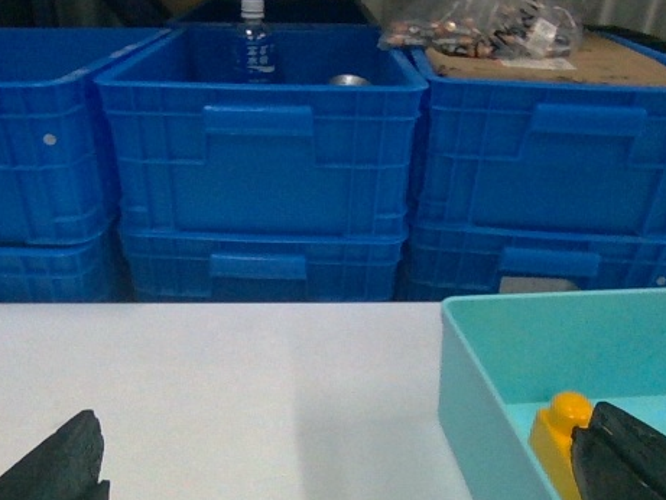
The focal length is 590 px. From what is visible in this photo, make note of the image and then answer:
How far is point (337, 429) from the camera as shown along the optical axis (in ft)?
1.447

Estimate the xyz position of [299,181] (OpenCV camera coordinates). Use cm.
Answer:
(-3.5, -6.8, 59.5)

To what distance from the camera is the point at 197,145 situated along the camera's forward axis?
0.575 metres

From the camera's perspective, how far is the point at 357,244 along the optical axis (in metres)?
0.626

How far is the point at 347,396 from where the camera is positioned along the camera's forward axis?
47.5cm

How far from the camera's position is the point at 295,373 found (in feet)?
1.644

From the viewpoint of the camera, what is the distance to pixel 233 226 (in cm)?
61.9

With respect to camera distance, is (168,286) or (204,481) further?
(168,286)

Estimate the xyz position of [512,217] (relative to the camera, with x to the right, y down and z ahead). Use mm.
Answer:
(195, -34, 658)

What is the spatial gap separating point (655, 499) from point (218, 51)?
912 millimetres

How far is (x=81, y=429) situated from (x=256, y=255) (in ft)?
1.761

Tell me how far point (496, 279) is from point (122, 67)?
1.553 feet

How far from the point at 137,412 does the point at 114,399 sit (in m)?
0.028

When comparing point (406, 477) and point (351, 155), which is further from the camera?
point (351, 155)

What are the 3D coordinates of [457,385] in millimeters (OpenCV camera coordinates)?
(82, 91, 391)

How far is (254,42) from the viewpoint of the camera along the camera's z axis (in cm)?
84.0

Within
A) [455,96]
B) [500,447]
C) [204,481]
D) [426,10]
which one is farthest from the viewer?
[426,10]

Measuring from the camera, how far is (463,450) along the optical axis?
393 millimetres

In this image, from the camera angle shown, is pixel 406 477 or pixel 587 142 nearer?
pixel 406 477

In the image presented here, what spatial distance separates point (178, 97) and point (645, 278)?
1.780ft

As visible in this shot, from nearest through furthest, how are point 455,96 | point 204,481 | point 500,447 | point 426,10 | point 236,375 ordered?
point 500,447 → point 204,481 → point 236,375 → point 455,96 → point 426,10

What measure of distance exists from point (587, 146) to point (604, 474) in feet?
1.906

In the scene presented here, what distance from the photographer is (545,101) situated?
0.597 m
